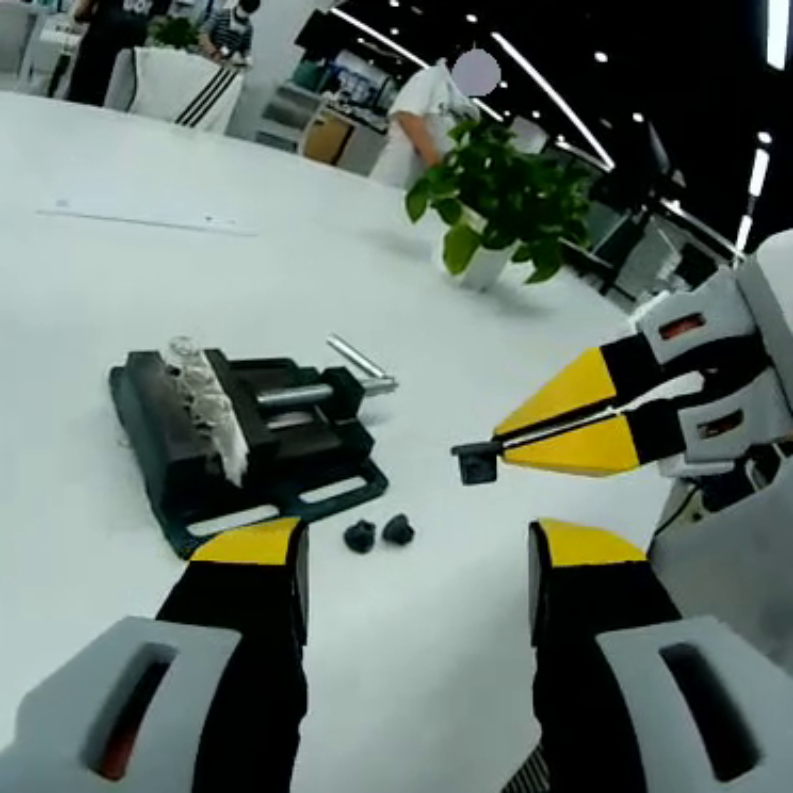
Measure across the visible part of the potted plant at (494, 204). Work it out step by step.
Actual span ≈ 28.8 cm
Opposite edges: (438, 164), (561, 252)
Span in pixels = √((561 - 438)² + (252 - 164)²) = 151 px
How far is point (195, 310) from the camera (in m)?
0.359
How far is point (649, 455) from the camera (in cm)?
14.3
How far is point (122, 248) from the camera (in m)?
0.374
